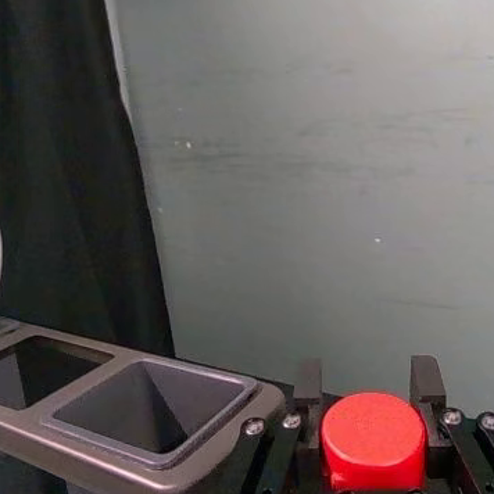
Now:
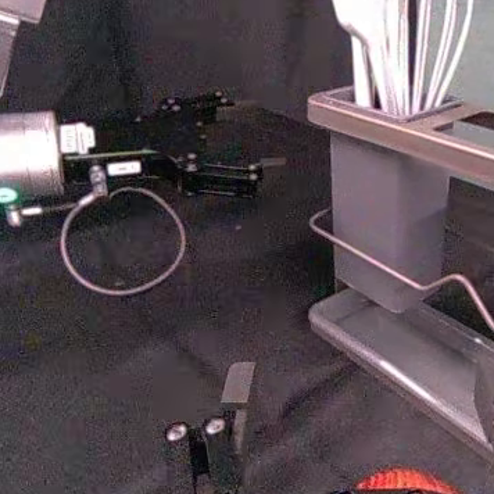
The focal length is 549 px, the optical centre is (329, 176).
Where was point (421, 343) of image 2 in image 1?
out of view
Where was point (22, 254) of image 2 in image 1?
out of view
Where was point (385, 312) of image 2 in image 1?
out of view
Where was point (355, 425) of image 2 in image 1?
out of view
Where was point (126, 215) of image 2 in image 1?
out of view
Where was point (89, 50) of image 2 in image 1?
out of view
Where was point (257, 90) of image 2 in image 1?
out of view
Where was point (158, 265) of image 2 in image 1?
out of view
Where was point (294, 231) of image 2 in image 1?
out of view
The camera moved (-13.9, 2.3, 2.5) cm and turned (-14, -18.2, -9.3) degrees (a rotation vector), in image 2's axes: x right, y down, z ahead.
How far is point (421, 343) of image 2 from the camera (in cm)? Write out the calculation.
Match in image 1: out of view, so can't triangulate
Estimated depth ≈ 34.7 cm
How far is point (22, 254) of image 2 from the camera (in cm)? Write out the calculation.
Match in image 1: out of view, so can't triangulate
Estimated depth ≈ 45.7 cm
